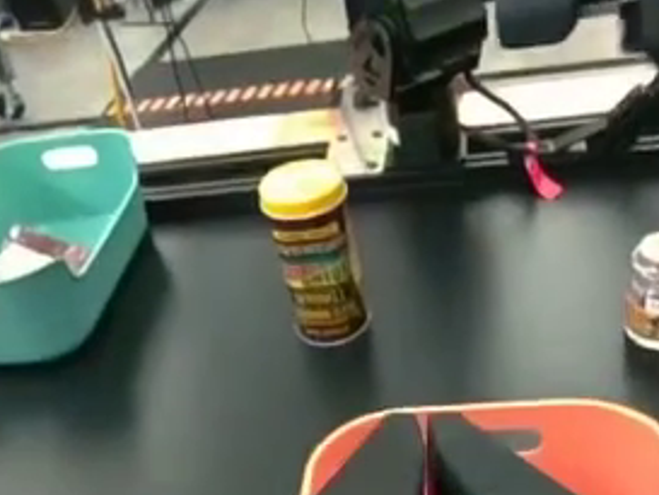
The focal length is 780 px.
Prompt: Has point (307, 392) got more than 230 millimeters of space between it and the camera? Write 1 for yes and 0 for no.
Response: 1

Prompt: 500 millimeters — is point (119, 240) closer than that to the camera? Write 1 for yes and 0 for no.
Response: 0

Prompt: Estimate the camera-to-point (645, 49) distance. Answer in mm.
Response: Roughly 358 millimeters

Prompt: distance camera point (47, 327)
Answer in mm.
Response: Roughly 513 millimeters

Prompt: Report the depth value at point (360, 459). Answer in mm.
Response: Roughly 87 millimeters

